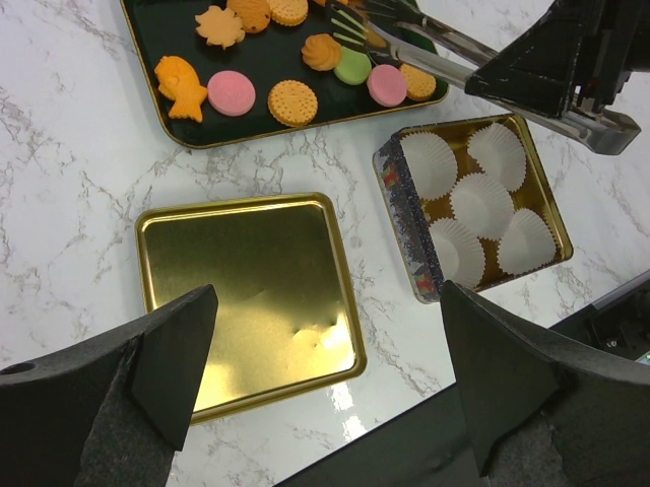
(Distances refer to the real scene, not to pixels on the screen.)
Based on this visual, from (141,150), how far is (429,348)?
0.329m

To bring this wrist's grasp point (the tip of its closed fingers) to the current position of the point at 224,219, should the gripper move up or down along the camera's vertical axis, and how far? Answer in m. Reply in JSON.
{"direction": "up", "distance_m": 0.041}

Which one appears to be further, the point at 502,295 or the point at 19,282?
the point at 502,295

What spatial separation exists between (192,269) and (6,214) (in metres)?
0.144

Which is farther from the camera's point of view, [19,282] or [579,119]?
[19,282]

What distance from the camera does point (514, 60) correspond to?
271 millimetres

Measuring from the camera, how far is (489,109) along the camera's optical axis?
0.494 m

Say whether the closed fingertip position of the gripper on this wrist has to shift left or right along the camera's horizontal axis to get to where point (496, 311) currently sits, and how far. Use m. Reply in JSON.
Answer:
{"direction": "right", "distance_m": 0.047}

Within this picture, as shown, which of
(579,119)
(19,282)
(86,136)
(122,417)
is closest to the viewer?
(122,417)

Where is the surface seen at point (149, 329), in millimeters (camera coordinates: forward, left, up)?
(98, 45, -21)

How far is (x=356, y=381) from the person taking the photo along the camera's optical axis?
36.8 cm

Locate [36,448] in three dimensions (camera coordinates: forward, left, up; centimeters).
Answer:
(6.1, 4.6, -3.2)

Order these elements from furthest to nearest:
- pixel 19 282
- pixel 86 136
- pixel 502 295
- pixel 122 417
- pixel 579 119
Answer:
pixel 502 295
pixel 86 136
pixel 19 282
pixel 579 119
pixel 122 417

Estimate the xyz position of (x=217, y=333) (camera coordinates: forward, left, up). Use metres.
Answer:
(0.335, 0.095, -0.075)

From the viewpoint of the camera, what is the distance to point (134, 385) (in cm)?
8.8

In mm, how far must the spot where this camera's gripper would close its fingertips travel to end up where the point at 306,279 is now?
220

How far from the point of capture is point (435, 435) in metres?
0.379

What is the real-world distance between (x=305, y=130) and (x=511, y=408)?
355 mm

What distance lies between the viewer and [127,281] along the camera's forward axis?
0.322 meters

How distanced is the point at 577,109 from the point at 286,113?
0.243 m

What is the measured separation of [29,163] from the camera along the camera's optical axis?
31.6cm

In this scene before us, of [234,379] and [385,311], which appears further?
[385,311]

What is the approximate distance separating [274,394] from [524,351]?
28.7 cm

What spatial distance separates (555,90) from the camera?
26.1 centimetres

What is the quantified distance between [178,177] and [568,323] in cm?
45.9

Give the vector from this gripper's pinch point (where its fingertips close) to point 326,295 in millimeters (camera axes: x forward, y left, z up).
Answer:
(222, 2, -29)

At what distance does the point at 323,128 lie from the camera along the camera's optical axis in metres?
0.411
